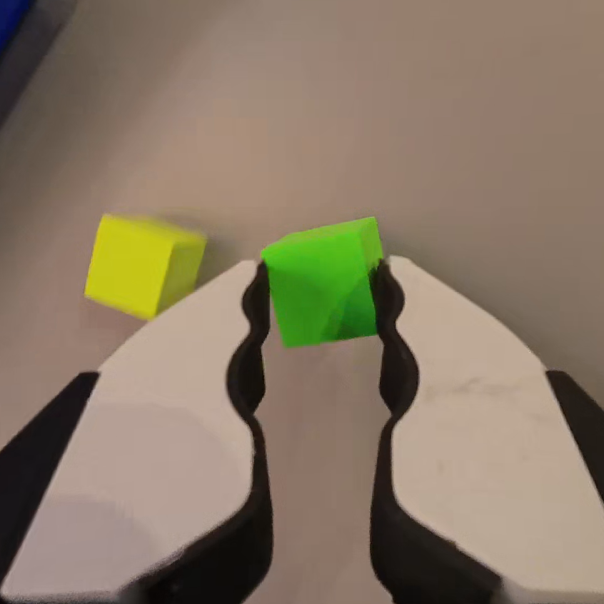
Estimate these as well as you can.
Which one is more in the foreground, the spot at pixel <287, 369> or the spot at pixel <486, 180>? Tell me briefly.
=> The spot at pixel <486, 180> is closest.
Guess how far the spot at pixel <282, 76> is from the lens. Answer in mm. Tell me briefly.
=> 184 mm, roughly.
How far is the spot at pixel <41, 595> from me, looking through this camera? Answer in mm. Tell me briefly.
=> Around 62 mm.
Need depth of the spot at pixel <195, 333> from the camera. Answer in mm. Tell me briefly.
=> 102 mm, roughly.
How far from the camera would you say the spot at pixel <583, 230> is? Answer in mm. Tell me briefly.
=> I'd say 167 mm.
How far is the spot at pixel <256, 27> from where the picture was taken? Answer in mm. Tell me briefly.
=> About 184 mm from the camera.
